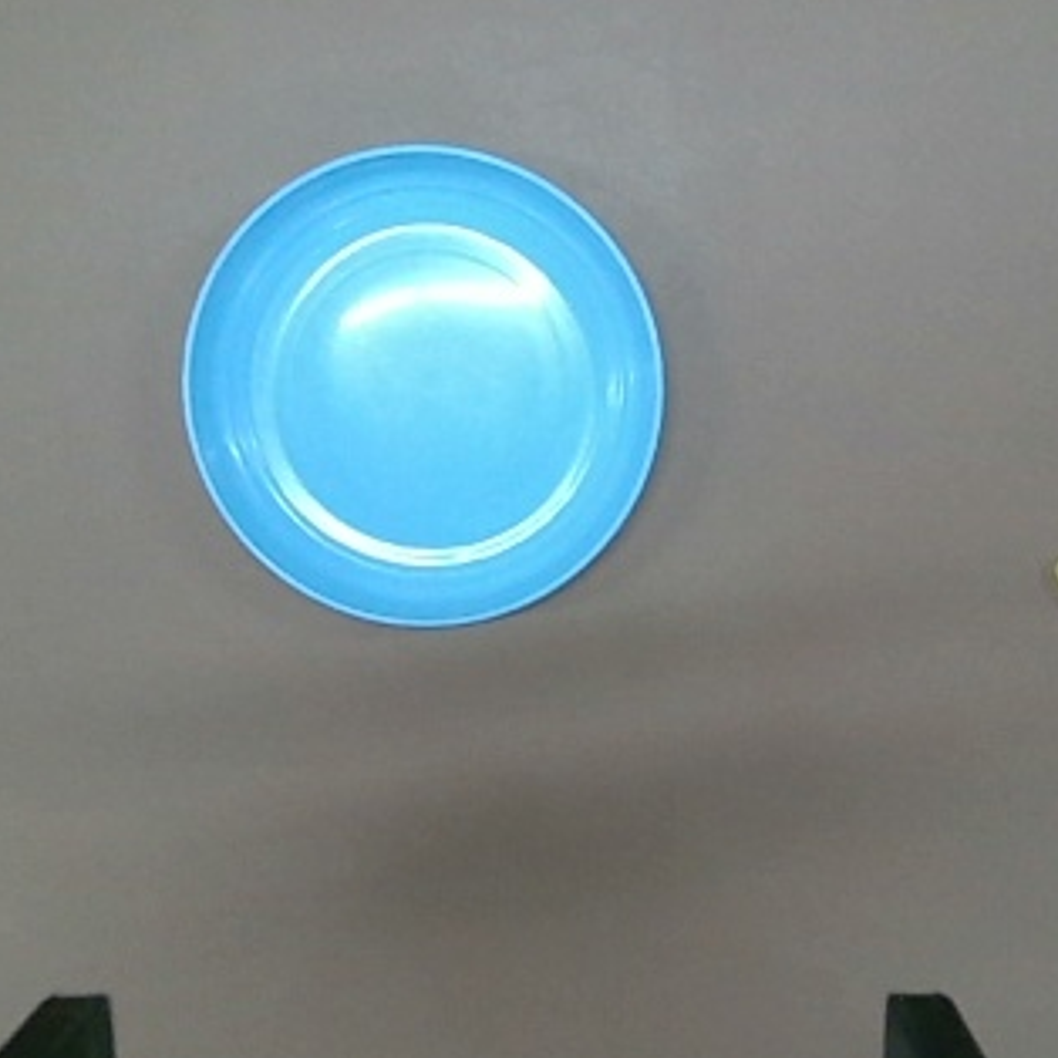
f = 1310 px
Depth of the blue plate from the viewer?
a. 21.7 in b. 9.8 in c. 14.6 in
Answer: a
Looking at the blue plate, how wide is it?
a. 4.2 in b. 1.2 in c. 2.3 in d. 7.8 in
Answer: d
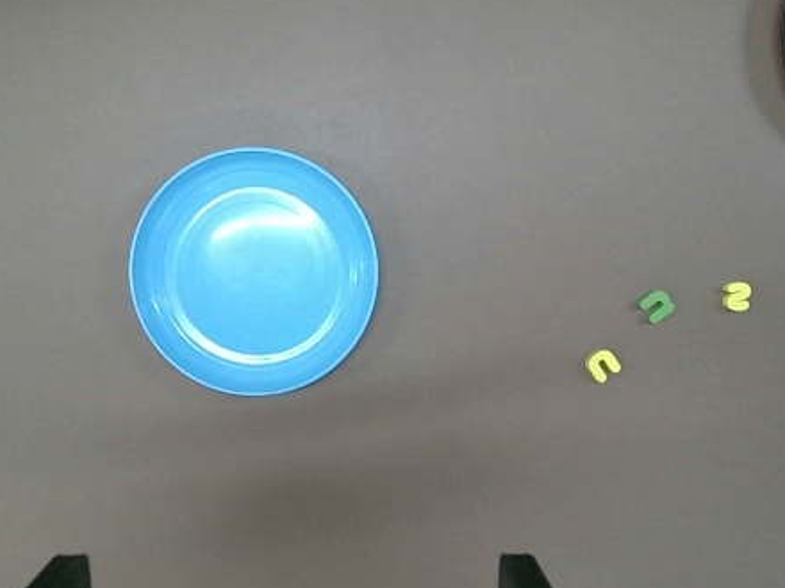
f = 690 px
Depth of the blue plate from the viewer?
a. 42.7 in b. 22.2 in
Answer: b
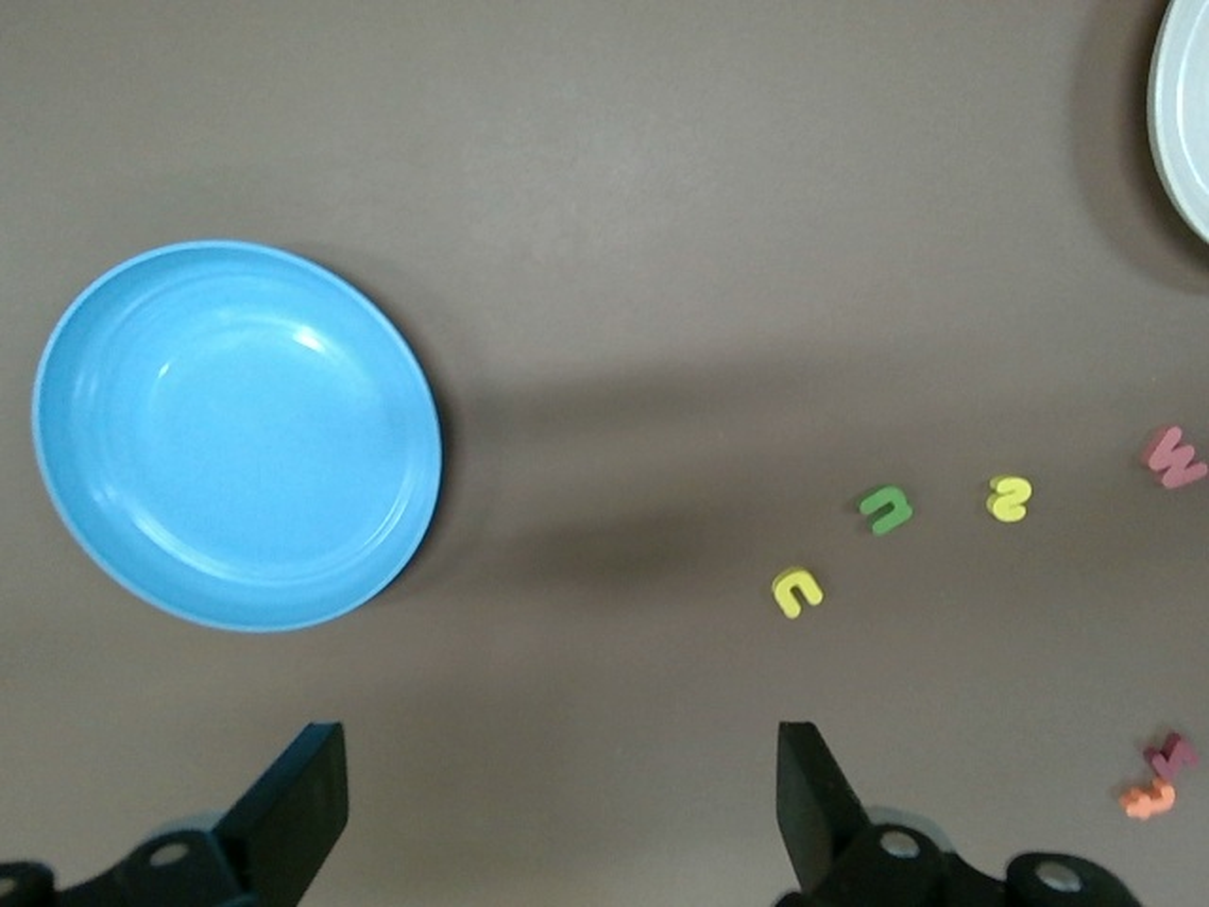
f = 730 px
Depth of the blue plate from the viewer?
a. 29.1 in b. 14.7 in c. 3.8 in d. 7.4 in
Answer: b
